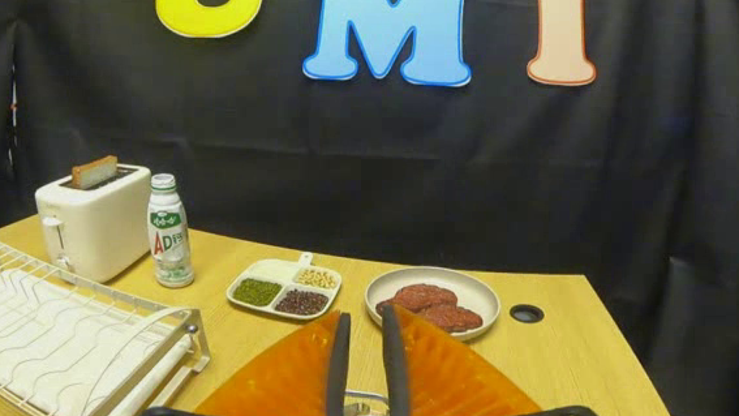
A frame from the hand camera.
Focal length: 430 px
Query: depth of the white toaster at x=94, y=222
Report lengths in cm. Roughly is fine. Spell it out.
Result: fifty-three centimetres
Query: Along the viewing direction, how far away is the bottle at x=167, y=234 in cm? Roughly is fine. Spell it out.
Result: fifty-eight centimetres
Query: Let me know the depth of the surface at x=458, y=196. Report lengths in cm. Roughly is fine. Spell it out.
Result: ninety-one centimetres
Query: Tell me whether the orange plate at x=467, y=376 is closer to the camera than the surface at x=200, y=208. Write 1 for yes and 0 for no.
Result: 1
